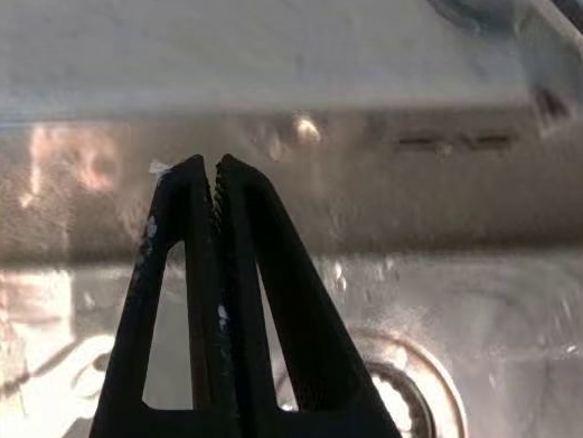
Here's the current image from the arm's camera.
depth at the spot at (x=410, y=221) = 39 centimetres
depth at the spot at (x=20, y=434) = 41 centimetres
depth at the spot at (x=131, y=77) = 27 centimetres
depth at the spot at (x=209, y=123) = 28 centimetres
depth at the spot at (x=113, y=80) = 27 centimetres
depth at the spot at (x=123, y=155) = 30 centimetres
